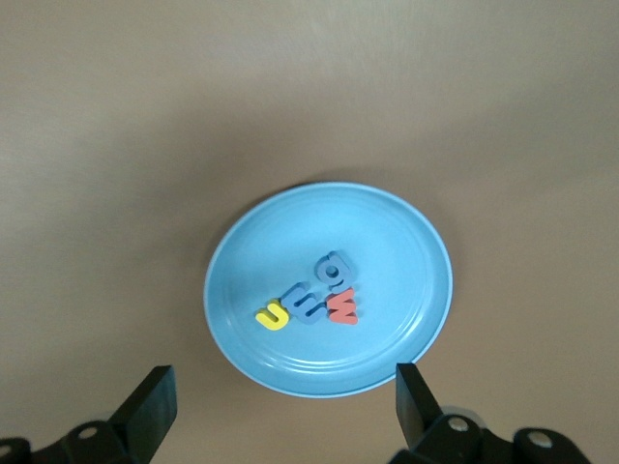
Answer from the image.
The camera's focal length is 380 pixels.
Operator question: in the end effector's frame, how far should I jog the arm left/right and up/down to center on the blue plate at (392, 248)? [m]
right 0.077 metres and up 0.031 metres
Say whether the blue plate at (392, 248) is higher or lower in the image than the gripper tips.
higher
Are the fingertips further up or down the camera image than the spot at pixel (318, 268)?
down
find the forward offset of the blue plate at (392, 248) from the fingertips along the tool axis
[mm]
approx. 144 millimetres
